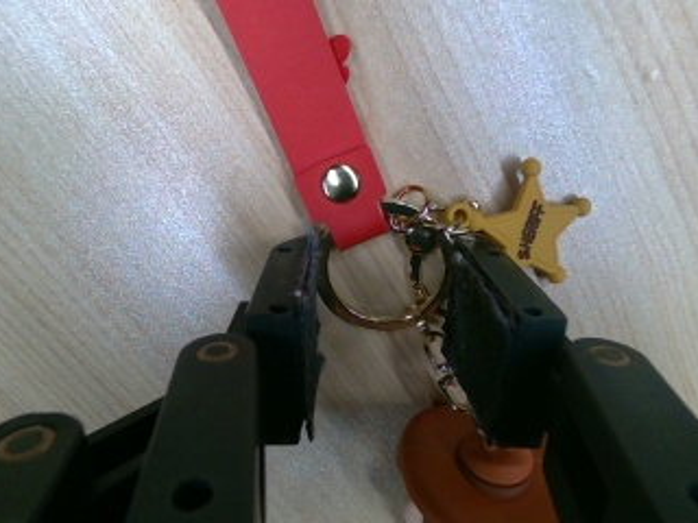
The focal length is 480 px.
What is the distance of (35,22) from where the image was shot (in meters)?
0.09

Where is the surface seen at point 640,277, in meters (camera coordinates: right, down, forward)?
(0.071, 0.004, 0.115)

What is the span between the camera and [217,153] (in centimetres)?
9.8

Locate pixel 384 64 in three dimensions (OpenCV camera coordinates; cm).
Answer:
(0.7, -4.0, 9.6)

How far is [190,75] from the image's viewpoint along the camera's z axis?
0.304 feet

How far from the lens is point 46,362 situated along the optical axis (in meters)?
0.11

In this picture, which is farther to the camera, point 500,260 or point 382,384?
point 382,384

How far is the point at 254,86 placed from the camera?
95 mm

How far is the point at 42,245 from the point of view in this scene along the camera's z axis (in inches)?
3.94

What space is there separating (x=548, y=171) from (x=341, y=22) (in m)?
0.05

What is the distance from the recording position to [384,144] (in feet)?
0.33

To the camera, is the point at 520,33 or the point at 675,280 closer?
the point at 520,33

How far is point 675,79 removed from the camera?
101 mm

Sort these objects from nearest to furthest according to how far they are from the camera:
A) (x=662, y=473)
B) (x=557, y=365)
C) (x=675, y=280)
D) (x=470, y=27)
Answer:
(x=662, y=473) < (x=557, y=365) < (x=470, y=27) < (x=675, y=280)

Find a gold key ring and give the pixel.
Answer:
[376, 297]

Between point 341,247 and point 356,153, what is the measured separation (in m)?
0.02

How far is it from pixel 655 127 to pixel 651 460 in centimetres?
8.2

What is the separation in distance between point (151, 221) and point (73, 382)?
0.146 feet
